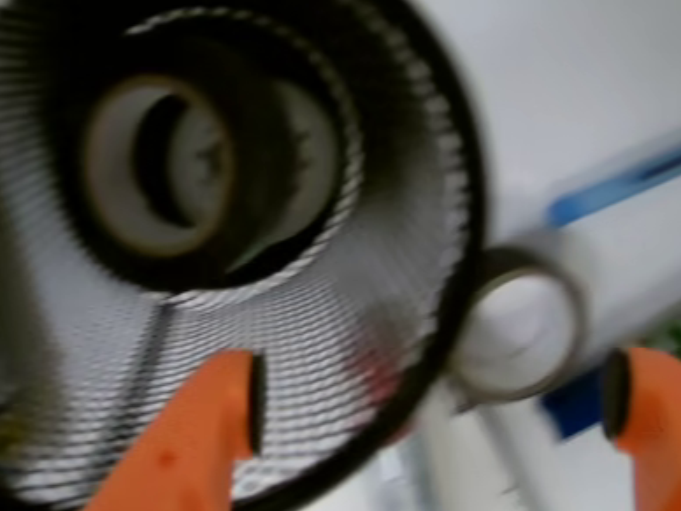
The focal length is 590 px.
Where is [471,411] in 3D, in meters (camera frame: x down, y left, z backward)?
(0.057, -0.048, -0.225)

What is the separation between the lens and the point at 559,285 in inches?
7.71

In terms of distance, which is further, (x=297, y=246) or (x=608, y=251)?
(x=608, y=251)

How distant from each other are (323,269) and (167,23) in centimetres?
8.1

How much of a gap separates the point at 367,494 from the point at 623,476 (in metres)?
0.105

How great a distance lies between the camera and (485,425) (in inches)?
8.97

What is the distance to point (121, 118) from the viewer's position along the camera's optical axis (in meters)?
0.163

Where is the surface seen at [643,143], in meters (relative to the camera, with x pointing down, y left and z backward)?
(-0.038, -0.102, -0.202)

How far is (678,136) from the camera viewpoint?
20.3 cm

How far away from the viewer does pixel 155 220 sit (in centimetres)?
17.3

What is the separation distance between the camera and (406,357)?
10.2cm

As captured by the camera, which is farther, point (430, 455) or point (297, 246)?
point (430, 455)

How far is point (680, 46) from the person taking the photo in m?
0.193

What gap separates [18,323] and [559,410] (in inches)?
7.10

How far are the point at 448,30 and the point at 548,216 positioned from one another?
0.072 m

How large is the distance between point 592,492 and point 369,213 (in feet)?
0.524

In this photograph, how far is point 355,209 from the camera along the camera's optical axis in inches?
6.97

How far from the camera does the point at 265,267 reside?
0.184m

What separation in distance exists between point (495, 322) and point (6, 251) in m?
0.160

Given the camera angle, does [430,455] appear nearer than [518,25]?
No

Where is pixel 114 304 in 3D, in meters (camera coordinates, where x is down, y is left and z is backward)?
(0.015, 0.070, -0.186)
